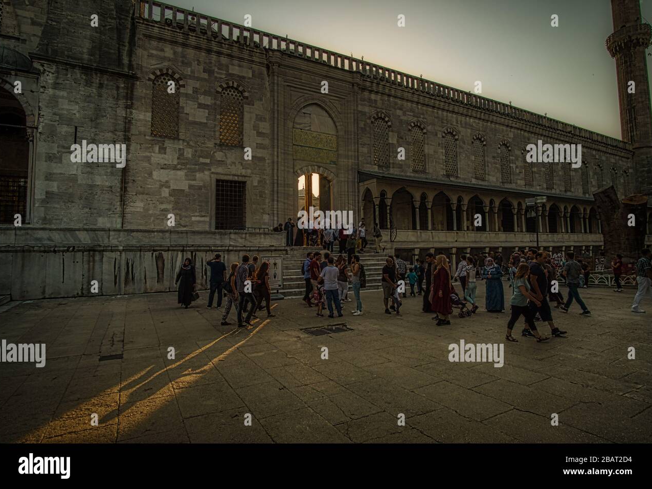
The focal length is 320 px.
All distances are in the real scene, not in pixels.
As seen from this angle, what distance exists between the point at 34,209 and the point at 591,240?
45750mm

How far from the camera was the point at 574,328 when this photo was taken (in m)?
7.99

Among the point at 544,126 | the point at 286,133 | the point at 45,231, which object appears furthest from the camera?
the point at 544,126

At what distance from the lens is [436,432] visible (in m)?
3.29

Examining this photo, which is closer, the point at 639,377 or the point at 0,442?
the point at 0,442

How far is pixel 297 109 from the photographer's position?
21.5m

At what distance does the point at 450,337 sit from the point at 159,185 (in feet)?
54.3

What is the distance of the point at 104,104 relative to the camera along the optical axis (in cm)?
1660

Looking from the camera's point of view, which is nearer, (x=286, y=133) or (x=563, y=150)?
(x=286, y=133)

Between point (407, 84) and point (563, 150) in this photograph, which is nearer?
point (407, 84)

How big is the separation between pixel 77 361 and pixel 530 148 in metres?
39.4

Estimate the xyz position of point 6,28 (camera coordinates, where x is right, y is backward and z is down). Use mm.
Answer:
(-15287, -15458, -10316)

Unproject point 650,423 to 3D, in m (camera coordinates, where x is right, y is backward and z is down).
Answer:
(3.45, -3.46, 1.91)

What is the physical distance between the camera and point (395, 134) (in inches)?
1015

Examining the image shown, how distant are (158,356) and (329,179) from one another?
18.3 metres

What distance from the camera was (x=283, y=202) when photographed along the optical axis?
2037 centimetres

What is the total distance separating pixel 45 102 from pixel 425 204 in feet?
80.3

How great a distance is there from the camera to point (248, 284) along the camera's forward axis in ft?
29.1

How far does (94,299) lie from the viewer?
1296cm

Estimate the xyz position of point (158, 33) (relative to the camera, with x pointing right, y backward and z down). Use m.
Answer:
(-9.29, -17.98, -11.73)

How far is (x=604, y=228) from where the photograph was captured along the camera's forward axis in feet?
62.4

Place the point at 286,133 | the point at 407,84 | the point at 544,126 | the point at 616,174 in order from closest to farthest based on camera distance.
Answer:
the point at 286,133, the point at 407,84, the point at 544,126, the point at 616,174

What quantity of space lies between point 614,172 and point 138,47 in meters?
51.8
